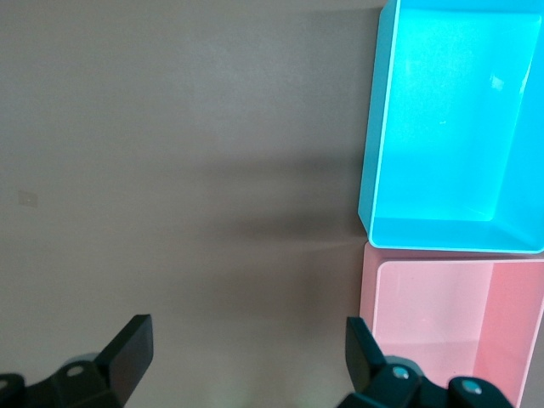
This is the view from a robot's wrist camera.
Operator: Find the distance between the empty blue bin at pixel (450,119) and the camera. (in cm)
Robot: 48.5
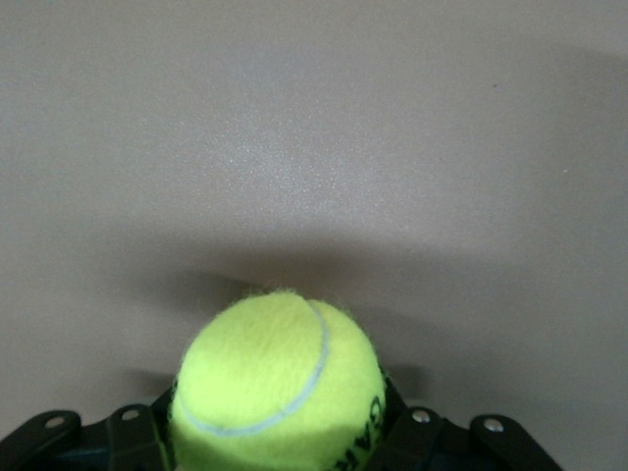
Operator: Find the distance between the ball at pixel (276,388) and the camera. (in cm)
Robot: 9.8
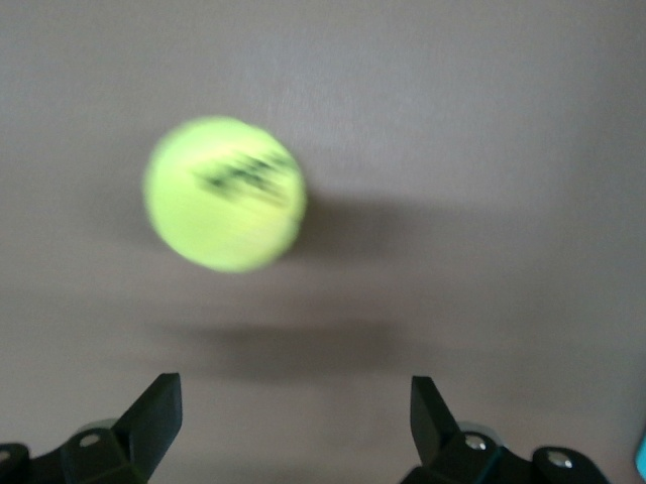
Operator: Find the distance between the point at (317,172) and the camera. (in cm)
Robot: 21.1
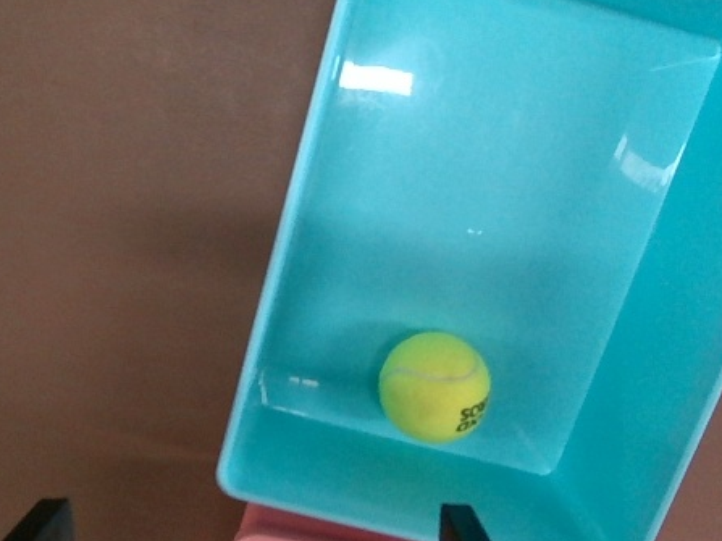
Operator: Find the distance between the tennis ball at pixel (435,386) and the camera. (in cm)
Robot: 36.4
